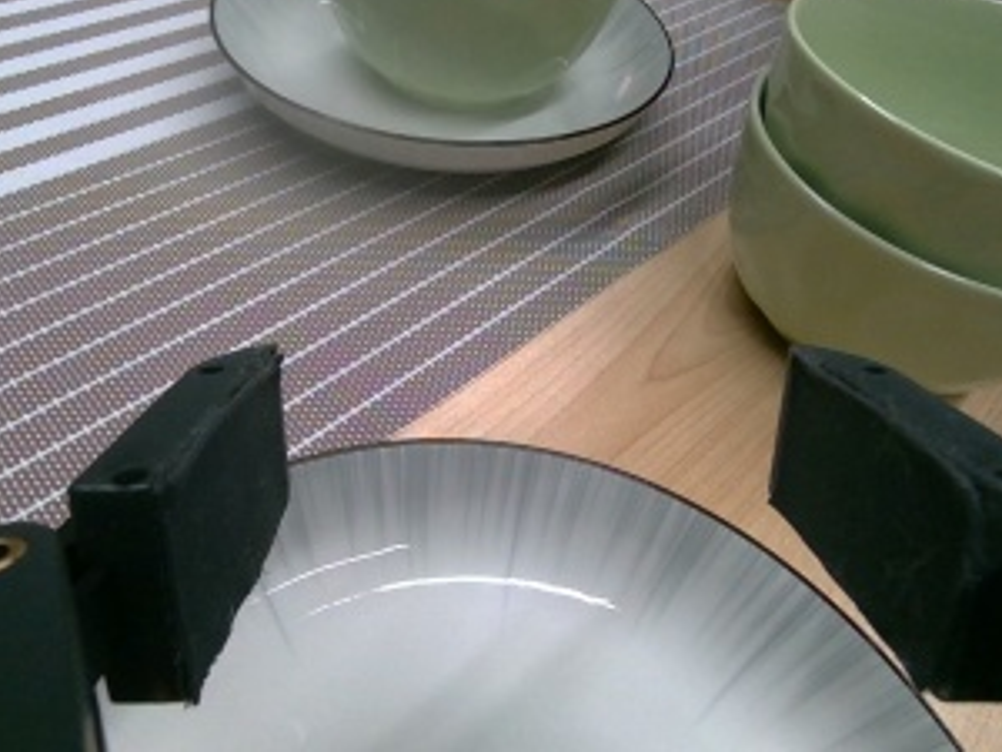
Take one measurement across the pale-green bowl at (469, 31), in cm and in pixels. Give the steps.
Physical span ≈ 10.3 cm
Edge pixels: (342, 28), (599, 28)
Span in pixels = 599 - 342 = 257 px
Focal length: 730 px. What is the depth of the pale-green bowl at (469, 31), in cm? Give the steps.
Depth = focal length * physical span / span in pixels = 730 * 10.3 / 257 = 29.3 cm
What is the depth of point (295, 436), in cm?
20.6
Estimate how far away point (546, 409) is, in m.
0.23
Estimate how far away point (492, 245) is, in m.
0.27
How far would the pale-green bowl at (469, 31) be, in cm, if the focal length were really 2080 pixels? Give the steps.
Depth = focal length * physical span / span in pixels = 2080 * 10.3 / 257 = 83.4 cm
